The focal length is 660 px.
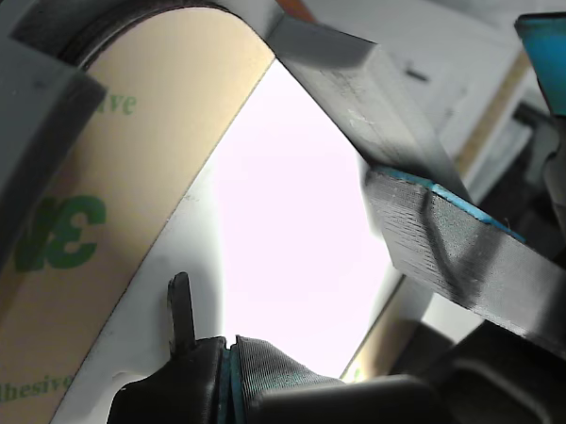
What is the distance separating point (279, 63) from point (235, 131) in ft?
0.048

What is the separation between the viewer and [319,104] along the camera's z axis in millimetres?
126

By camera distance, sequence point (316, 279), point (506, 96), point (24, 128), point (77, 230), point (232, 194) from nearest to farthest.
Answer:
1. point (24, 128)
2. point (77, 230)
3. point (232, 194)
4. point (316, 279)
5. point (506, 96)

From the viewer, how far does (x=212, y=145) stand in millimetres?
107

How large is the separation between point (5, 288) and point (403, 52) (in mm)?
1737

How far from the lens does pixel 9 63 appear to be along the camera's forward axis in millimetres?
72

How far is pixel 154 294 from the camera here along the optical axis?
11.3 centimetres

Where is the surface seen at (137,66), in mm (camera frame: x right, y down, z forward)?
(-21, -21, 88)

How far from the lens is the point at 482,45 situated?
5.823ft

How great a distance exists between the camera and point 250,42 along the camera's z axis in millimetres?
103

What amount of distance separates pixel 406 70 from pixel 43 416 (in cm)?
169.7

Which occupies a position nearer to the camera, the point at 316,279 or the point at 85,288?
the point at 85,288

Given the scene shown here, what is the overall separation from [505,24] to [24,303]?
6.644ft

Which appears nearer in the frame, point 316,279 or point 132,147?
point 132,147

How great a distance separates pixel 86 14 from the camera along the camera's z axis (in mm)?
85

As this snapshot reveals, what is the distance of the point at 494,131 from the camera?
5.456ft

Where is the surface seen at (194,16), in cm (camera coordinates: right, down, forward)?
(-1.3, -2.9, 9.2)

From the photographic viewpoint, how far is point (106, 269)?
0.100 m

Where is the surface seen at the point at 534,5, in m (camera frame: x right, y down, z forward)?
(0.854, -0.715, 1.944)

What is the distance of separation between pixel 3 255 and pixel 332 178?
8.5cm

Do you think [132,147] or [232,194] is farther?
[232,194]

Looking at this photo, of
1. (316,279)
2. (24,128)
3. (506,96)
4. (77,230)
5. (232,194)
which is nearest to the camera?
(24,128)
